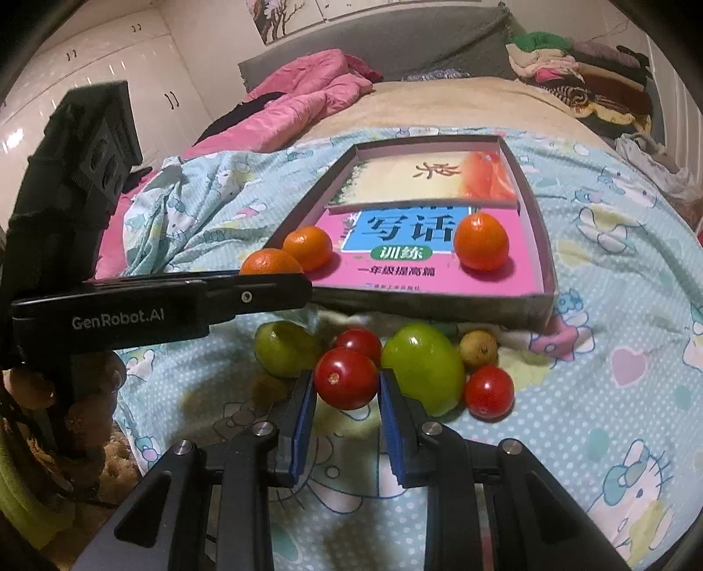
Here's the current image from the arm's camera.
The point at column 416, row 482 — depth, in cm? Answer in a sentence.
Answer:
Seen from the camera, the point at column 416, row 482 lies at a depth of 6.5cm.
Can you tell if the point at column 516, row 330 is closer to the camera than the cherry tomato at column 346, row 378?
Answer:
no
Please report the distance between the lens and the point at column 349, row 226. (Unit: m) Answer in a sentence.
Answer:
The distance from the camera to the point at column 349, row 226 is 0.262m.
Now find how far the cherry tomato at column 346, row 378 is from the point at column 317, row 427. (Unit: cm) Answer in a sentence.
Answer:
distance from the point at column 317, row 427 to the cherry tomato at column 346, row 378 is roughly 6.8cm
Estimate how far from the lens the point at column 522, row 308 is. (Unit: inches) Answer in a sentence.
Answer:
Seen from the camera, the point at column 522, row 308 lies at a depth of 4.9in.
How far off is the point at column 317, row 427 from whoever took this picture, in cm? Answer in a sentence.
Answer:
From the viewpoint of this photo, the point at column 317, row 427 is 15.3cm away.
